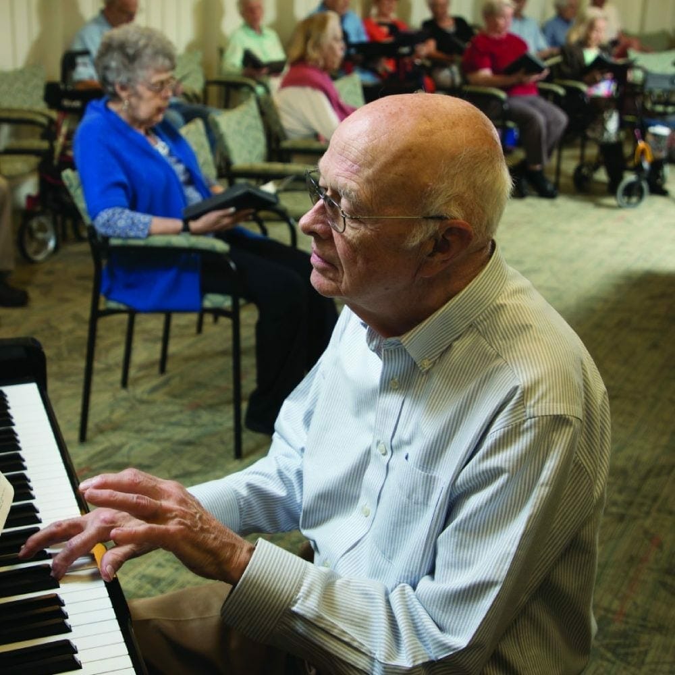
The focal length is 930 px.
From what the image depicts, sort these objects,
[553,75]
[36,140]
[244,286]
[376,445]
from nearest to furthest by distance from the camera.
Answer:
[376,445] → [244,286] → [36,140] → [553,75]

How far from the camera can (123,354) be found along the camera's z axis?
3590 millimetres

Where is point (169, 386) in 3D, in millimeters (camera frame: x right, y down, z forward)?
(-620, 180, 3438)

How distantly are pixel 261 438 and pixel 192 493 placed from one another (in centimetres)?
166

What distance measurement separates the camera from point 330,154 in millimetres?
1265

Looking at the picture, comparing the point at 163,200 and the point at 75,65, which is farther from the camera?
the point at 75,65

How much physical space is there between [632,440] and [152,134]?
1.96 m

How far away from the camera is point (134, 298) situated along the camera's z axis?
9.63 ft

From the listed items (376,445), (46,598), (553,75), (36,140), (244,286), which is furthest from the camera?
(553,75)

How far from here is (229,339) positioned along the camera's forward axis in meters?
3.88

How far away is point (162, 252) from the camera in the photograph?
287cm

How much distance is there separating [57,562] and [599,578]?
5.53 feet

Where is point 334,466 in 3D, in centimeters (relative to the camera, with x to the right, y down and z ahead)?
(0, 19, 140)

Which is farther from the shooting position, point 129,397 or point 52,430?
point 129,397

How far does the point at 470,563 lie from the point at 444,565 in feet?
0.14

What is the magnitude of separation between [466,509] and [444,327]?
24 cm

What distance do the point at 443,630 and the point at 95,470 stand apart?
1872 millimetres

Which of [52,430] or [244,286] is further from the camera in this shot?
[244,286]

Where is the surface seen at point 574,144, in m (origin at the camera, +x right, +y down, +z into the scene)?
(2.27, -1.86, 8.98)

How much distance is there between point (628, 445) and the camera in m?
3.15

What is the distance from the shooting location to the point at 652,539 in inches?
103

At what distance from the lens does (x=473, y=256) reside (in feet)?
4.20

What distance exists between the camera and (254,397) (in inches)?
124
